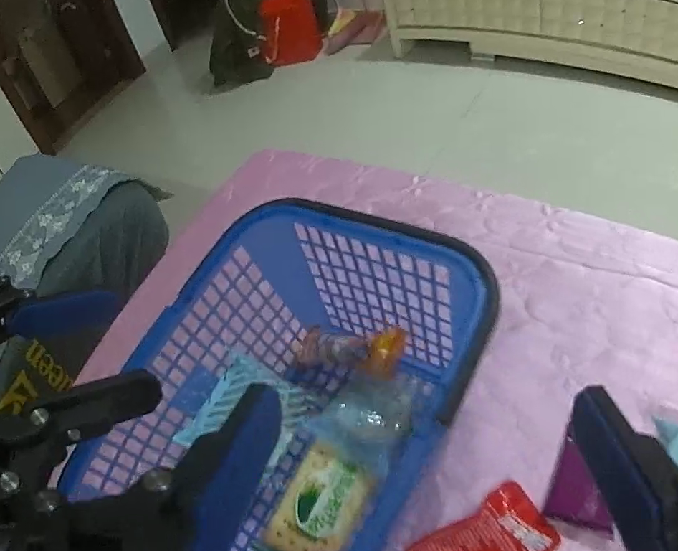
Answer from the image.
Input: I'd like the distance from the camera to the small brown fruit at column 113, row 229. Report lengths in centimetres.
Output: no small brown fruit visible
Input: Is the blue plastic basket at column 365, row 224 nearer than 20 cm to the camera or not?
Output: nope
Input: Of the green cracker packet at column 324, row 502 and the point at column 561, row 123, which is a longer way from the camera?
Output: the point at column 561, row 123
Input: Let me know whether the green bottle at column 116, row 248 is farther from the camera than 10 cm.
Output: not in frame
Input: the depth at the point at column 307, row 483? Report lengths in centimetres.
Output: about 27.7 cm
